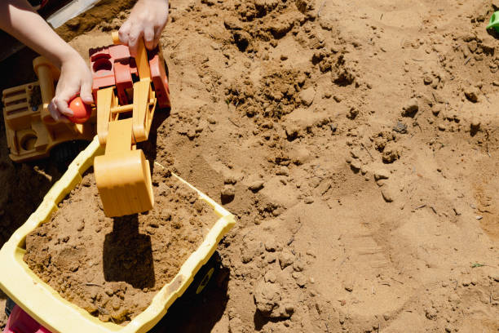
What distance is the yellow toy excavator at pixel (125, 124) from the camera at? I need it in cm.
61.6 centimeters.
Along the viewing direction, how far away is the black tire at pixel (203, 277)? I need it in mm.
688 millimeters.
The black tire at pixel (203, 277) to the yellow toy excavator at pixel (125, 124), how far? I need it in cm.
20.8 centimeters.
